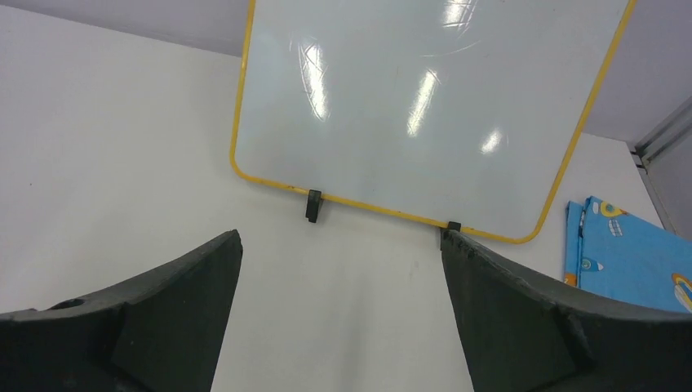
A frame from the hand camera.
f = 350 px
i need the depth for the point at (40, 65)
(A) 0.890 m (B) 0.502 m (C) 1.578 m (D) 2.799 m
(B)
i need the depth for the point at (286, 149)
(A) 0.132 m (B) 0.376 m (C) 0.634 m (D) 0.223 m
(B)
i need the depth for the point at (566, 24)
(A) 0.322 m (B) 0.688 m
(A)
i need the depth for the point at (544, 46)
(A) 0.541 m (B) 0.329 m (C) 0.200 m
(B)
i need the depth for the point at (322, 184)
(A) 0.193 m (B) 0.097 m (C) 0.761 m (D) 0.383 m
(D)
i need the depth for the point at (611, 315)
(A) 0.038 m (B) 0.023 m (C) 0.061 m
(C)
